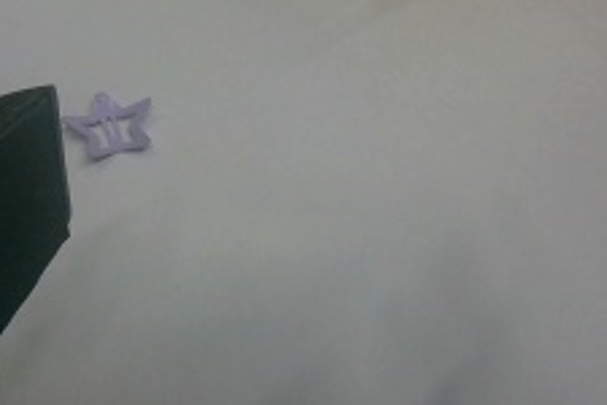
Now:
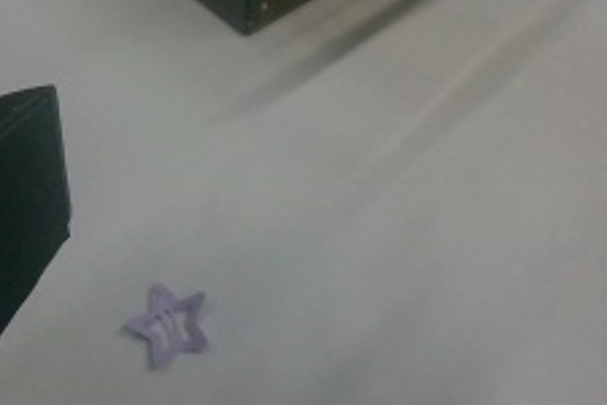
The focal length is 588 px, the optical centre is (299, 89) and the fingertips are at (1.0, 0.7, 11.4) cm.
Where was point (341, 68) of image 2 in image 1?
out of view
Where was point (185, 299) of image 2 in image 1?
[129, 106]
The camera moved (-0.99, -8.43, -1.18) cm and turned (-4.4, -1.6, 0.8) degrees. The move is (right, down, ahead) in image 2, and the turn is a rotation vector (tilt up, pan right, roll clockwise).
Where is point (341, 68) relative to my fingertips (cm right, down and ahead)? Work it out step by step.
In image 1: out of view, so can't triangulate
Depth by eye ~ 30.5 cm
Right of the camera = (x - centre x) * depth / focal length = (341 - 299) * 30.5 / 588 = 2.2 cm
Down from the camera = (y - centre y) * depth / focal length = (68 - 89) * 30.5 / 588 = -1.1 cm
Offset = (right, down, depth) - fingertips = (2.2, -1.1, 30.5) - (1.0, 0.7, 11.4) = (1.2, -1.8, 19.1) cm
Between the fingers? no
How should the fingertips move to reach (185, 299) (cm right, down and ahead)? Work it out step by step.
In image 1: (129, 106)
Lens distortion: small
Corrected for the turn = (129, 106) rotated by (4.4, 1.6, -0.8) degrees = (147, 63)
Disparity in y = 63 - 299 = -236 px
Pixels from centre = 63 - 89 = -26 px
Depth = (focal length * move down - pixels from centre * move ahead) / disparity = (588 * (-8.43) - (-26) * (-1.18)) / (-236) = (-4956.84 - 30.68) / (-236) = -4987.52 / (-236) = 21.1 cm
Right of the camera = (x - centre x) * depth / focal length = (185 - 299) * 21.1 / 588 = -4.1 cm
Down from the camera = (y - centre y) * depth / focal length = (299 - 89) * 21.1 / 588 = 7.5 cm
Offset = (right, down, depth) - fingertips = (-4.1, 7.5, 21.1) - (1.0, 0.7, 11.4) = (-5.1, 6.8, 9.7) cm
Between the fingers? no
